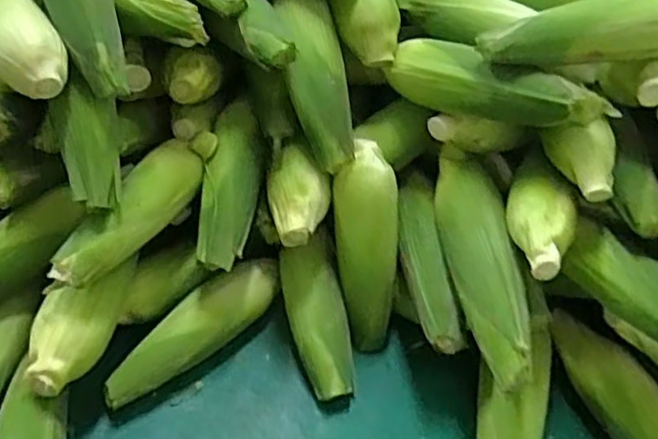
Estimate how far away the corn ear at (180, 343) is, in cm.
66.0
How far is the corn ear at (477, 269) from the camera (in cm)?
62.2
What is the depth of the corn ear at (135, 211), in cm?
62.4
